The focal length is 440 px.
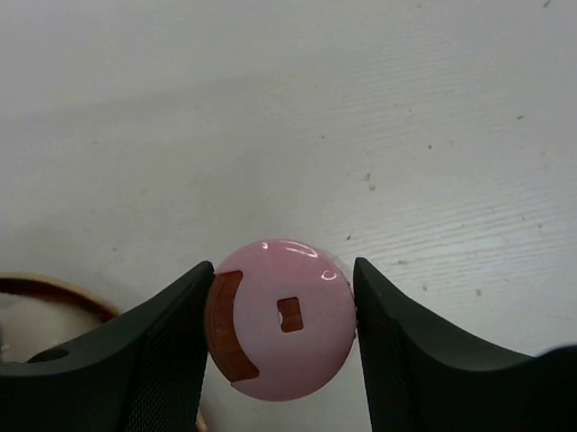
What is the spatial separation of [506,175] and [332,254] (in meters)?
0.121

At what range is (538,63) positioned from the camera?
0.951 feet

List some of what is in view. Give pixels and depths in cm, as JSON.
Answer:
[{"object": "pink-capped bottle", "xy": [280, 318], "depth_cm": 12.1}]

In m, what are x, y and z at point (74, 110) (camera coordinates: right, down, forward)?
(-0.161, -0.080, 0.333)

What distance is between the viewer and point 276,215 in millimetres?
288

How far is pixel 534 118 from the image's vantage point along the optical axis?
280 millimetres

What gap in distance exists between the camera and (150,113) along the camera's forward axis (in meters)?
0.322

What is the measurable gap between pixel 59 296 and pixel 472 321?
24.7 centimetres

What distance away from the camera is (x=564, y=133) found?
27.5 centimetres

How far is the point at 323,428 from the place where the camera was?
25.1 cm

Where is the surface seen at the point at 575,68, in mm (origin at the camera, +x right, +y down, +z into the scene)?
(191, -98, 285)

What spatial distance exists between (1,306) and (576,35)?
382mm

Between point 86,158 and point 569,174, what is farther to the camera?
point 86,158

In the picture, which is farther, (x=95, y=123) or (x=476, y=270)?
(x=95, y=123)

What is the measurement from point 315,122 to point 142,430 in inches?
9.83

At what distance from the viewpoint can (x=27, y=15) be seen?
0.365 metres

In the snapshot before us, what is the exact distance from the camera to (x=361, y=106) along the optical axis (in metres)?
0.300
